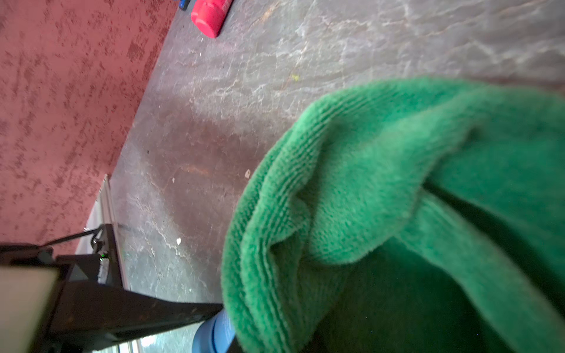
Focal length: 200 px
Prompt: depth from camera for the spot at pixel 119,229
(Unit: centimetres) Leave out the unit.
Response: 35.8

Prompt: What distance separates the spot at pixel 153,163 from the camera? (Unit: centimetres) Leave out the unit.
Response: 32.4

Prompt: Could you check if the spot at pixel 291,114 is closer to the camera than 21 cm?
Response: Yes.

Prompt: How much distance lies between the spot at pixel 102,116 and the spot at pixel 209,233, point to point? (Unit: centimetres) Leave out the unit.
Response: 52.7

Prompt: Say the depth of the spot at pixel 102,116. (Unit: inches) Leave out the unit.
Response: 19.6

